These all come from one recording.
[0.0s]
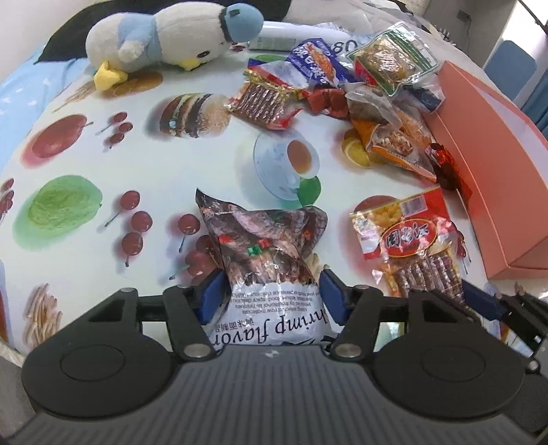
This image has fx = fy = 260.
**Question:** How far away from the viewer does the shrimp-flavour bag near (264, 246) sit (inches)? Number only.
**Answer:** 5.7

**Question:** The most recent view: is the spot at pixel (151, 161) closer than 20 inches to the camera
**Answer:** yep

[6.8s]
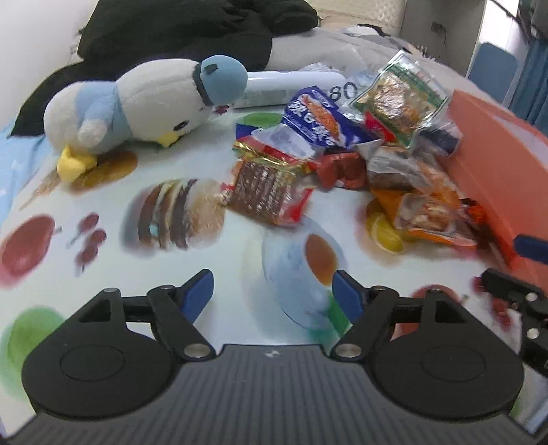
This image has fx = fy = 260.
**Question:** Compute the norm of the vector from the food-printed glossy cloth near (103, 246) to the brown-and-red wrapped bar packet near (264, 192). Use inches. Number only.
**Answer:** 6.2

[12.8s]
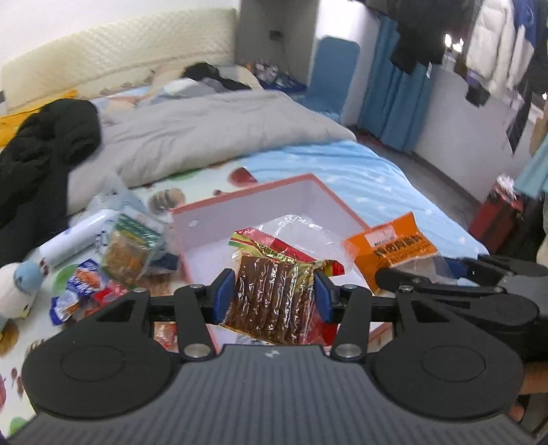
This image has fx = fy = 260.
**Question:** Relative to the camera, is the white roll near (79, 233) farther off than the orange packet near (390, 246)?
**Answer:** yep

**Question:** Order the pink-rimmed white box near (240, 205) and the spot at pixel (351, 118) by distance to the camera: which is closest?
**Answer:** pink-rimmed white box near (240, 205)

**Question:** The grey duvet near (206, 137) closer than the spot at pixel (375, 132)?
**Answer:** yep

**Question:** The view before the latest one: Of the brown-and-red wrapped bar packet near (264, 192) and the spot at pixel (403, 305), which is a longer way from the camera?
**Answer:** brown-and-red wrapped bar packet near (264, 192)

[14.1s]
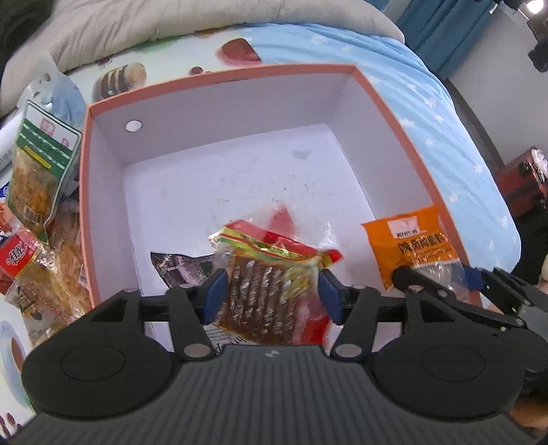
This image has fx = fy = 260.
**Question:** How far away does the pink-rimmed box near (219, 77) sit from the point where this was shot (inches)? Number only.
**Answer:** 8.7

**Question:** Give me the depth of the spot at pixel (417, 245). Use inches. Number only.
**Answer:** 7.3

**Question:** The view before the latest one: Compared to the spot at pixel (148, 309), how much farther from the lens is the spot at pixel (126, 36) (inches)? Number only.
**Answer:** 43.7

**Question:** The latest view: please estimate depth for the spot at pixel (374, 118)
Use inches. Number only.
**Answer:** 10.4

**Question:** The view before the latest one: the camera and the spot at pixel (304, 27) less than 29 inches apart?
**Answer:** nope

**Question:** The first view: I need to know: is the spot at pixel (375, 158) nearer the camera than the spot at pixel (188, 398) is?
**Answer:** nope

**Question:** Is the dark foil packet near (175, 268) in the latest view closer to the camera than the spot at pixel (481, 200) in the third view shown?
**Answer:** yep

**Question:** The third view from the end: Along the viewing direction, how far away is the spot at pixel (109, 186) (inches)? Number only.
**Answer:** 9.7

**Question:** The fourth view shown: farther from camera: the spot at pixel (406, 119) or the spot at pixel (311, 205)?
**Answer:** spot at pixel (406, 119)

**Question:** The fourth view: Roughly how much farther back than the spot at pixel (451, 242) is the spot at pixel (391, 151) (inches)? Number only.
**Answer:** 2.2

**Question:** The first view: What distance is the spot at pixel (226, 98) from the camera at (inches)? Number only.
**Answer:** 12.0

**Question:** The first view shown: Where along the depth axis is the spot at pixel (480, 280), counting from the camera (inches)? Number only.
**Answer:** 8.3

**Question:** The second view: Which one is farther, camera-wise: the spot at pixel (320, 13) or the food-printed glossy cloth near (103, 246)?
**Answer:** spot at pixel (320, 13)

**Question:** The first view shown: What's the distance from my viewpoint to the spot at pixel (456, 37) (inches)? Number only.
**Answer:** 49.8

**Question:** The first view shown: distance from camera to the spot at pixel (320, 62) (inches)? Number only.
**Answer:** 13.0

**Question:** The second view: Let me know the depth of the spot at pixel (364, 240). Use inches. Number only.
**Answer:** 8.8

